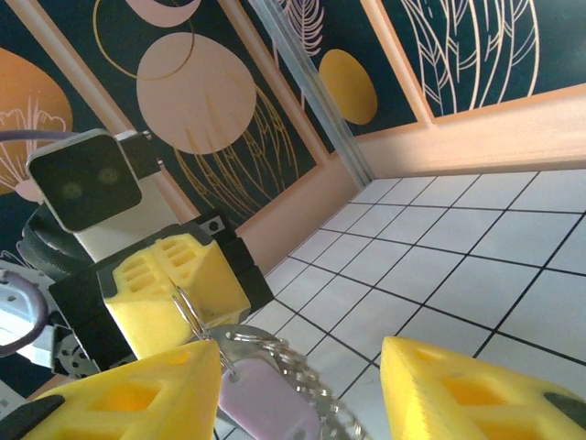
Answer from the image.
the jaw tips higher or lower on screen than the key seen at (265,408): higher
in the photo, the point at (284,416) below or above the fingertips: below
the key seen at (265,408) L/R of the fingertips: left
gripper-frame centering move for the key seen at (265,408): left by 1 centimetre / down by 4 centimetres
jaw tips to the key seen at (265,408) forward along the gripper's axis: 2 centimetres
